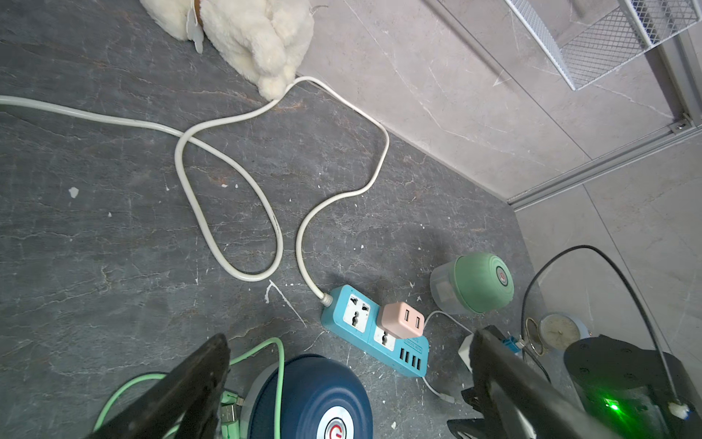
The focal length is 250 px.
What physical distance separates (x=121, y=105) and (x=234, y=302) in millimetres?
250

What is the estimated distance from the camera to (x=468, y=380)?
1.336 feet

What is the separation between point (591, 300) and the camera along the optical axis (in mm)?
643

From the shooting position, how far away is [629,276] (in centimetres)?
59.9

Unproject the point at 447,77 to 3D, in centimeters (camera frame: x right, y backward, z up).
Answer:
(20.2, -51.1, 25.8)

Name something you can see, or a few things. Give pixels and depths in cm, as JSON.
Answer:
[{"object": "navy blue cordless meat grinder", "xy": [315, 399], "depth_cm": 16.9}, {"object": "mint green grinder", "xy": [483, 282], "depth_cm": 36.9}]

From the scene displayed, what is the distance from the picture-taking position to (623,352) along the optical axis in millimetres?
199

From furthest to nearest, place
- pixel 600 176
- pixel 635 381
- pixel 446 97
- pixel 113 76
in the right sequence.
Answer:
pixel 600 176 > pixel 446 97 > pixel 113 76 > pixel 635 381

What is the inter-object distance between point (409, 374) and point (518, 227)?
2.125 ft

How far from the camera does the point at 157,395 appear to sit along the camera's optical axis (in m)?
0.067

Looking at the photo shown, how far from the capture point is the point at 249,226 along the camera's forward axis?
309mm

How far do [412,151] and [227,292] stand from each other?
49.2cm

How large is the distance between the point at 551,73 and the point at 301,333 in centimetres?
65.0

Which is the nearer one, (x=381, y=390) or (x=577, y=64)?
(x=381, y=390)

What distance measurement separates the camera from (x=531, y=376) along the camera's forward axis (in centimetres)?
7.1

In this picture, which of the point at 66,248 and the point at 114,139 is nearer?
the point at 66,248

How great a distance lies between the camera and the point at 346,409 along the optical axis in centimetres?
17.9

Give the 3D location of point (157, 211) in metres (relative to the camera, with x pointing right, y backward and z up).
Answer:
(-0.206, -0.261, -0.002)
